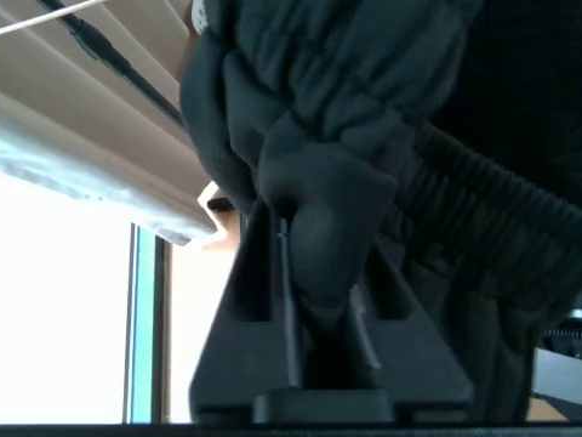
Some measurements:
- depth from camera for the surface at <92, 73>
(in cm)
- Its depth is about 75 centimeters.
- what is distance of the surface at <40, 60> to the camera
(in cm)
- Its depth is about 63 centimeters.
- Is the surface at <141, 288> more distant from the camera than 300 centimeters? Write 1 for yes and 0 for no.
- 0
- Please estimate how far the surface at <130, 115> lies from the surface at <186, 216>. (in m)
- The distance is about 0.33 meters.
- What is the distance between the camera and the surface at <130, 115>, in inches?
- About 33 inches.
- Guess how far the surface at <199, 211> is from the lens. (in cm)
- It's roughly 116 centimeters from the lens.
